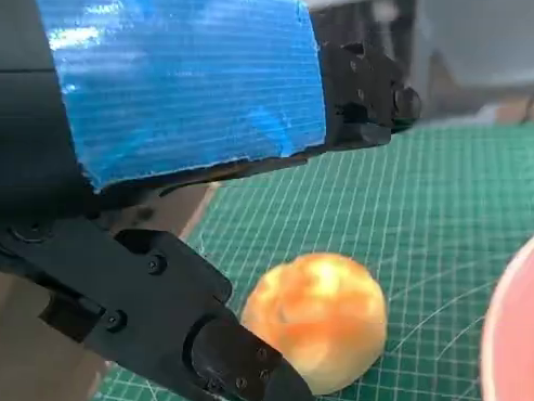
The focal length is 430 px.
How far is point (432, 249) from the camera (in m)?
0.287
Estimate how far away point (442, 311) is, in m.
0.251
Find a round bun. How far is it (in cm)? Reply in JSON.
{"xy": [316, 313], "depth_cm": 21.1}
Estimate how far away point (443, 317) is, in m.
0.249
